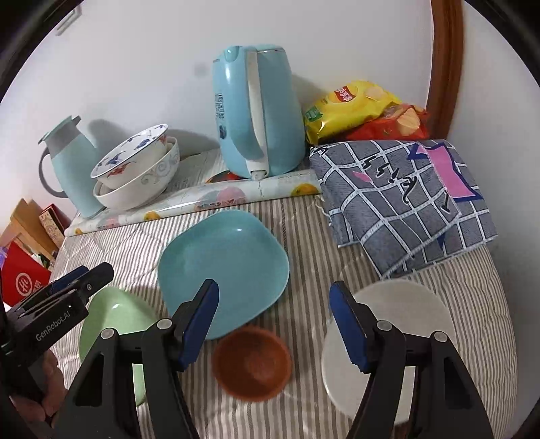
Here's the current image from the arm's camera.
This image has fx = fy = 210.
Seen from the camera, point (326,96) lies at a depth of 12.7 in.
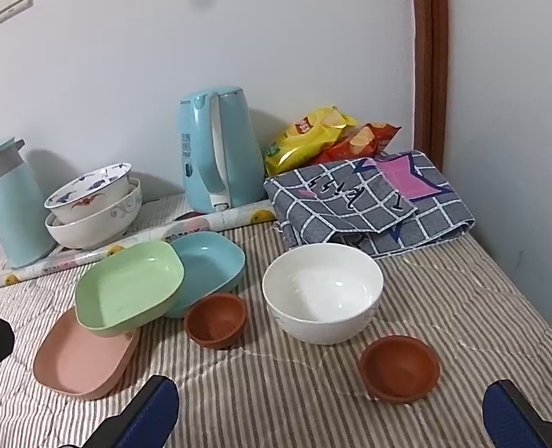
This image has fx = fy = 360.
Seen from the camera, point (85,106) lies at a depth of 24.6 in.
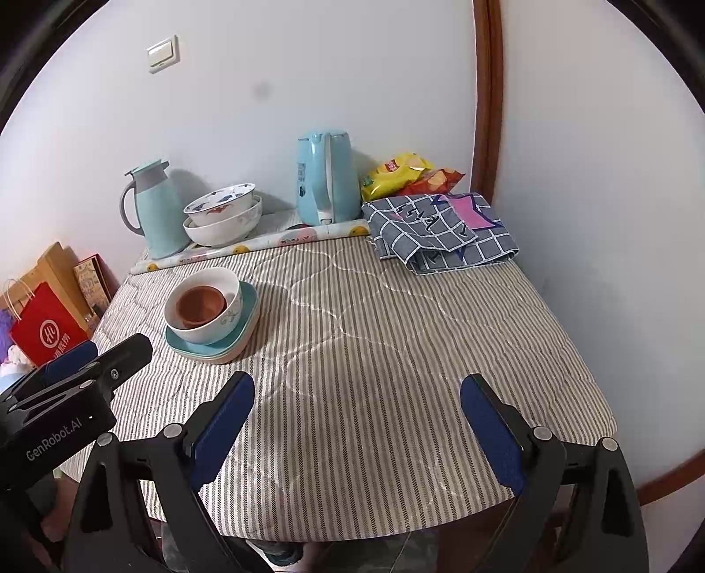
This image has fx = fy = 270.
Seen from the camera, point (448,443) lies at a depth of 9.8 in.
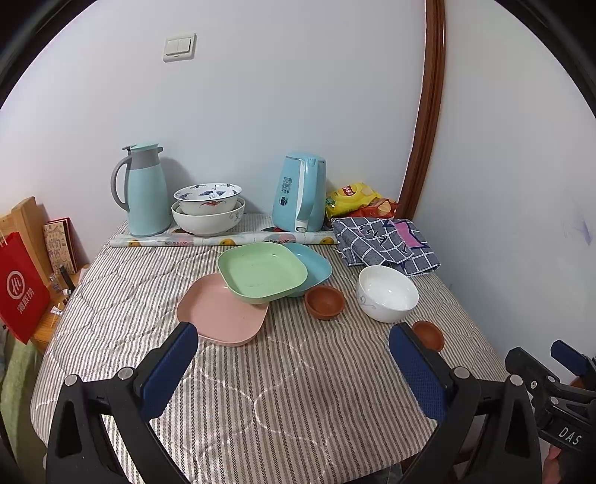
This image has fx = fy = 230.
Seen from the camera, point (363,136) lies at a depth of 25.3 in.
